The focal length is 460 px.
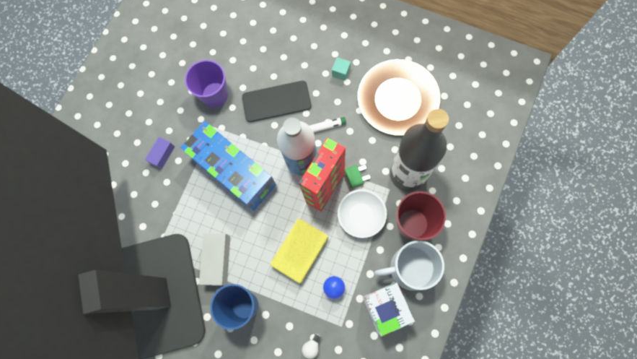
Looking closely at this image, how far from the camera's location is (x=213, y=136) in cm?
90.9

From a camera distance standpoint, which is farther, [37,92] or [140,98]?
[37,92]

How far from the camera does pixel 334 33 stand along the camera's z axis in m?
1.036

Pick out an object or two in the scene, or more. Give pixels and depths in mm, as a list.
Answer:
- phone [276,101]: 992 mm
- block [160,152]: 954 mm
- bottle [420,152]: 734 mm
- cube [340,68]: 979 mm

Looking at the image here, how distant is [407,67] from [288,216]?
0.410 m

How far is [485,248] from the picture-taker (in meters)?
1.690

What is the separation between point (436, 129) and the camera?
0.657 meters

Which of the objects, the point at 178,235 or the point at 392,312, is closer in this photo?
the point at 392,312

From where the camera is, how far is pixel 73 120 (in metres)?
1.013

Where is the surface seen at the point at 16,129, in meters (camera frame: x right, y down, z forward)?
(-0.391, -0.065, 0.596)

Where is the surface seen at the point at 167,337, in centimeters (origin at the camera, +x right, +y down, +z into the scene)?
(-28.9, 30.2, 87.8)

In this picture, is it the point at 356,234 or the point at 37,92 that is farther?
the point at 37,92

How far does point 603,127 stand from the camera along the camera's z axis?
178.4 centimetres

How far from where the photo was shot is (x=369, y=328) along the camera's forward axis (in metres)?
0.875

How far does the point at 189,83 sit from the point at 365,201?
436 millimetres

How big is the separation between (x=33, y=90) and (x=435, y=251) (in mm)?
1872

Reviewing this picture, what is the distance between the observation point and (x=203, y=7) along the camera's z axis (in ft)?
3.508

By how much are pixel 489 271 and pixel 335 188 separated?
0.994 m
